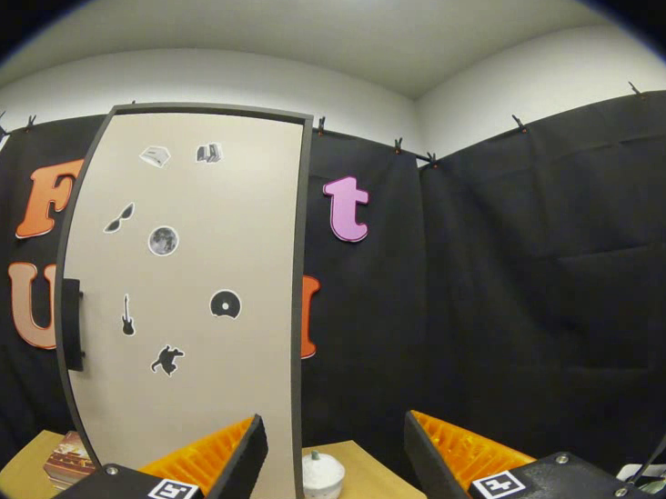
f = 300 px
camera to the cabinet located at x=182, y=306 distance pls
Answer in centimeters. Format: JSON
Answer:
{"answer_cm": 38.4}
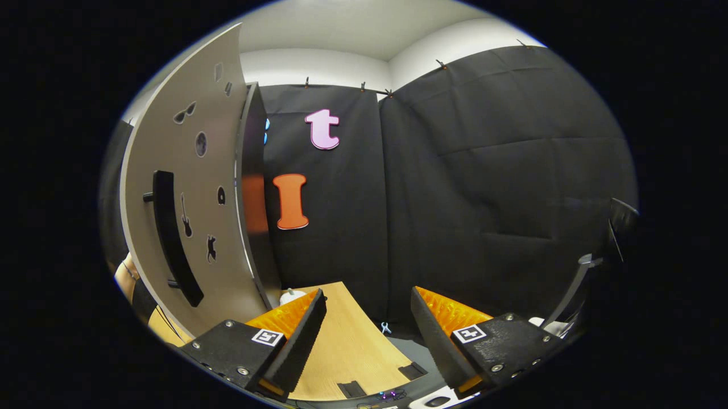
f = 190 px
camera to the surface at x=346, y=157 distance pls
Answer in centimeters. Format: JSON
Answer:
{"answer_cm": 106.8}
